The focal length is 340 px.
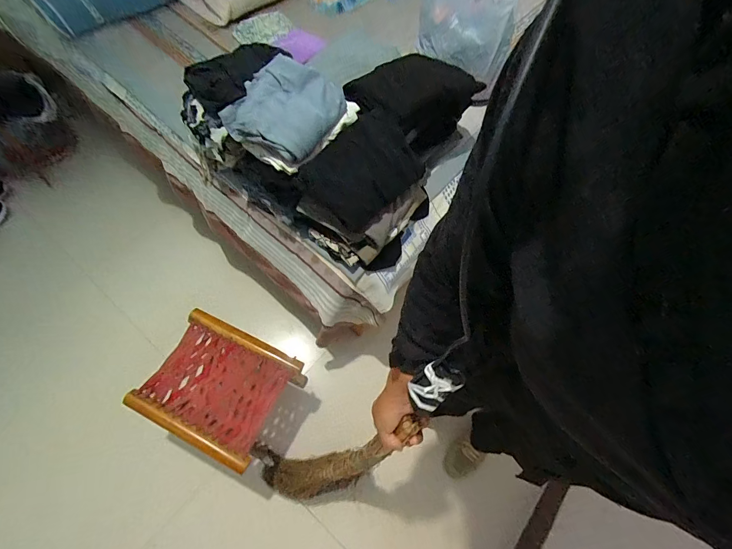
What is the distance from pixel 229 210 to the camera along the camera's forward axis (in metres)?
0.94

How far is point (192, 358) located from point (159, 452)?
2.059ft

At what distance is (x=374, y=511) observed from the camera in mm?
1011

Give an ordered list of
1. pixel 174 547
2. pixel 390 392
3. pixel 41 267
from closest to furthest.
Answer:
1. pixel 390 392
2. pixel 174 547
3. pixel 41 267

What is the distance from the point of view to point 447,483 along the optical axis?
3.456 feet

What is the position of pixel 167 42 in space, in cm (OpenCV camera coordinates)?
(-63.2, -73.9, 109.1)

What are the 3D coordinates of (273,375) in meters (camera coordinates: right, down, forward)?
(-0.229, 0.249, 0.849)

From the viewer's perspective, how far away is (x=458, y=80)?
862 mm

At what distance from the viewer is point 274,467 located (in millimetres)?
1029

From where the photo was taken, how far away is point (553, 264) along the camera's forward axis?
0.20 m

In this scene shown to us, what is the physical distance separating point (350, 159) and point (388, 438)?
1.888 ft

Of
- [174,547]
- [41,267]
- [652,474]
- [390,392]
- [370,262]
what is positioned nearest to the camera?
[652,474]

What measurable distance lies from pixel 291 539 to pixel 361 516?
21.7 centimetres

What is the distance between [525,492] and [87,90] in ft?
5.97

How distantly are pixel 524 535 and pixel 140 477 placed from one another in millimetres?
1237

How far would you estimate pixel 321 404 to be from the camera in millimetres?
1129

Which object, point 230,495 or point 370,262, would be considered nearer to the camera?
point 370,262

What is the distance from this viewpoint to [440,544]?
100.3 centimetres

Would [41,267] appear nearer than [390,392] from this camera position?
No

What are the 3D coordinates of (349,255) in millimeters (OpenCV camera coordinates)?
(-38, -44, 784)

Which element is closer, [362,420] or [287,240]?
[287,240]

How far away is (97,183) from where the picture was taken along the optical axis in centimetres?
141.0

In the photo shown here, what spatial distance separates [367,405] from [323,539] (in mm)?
386
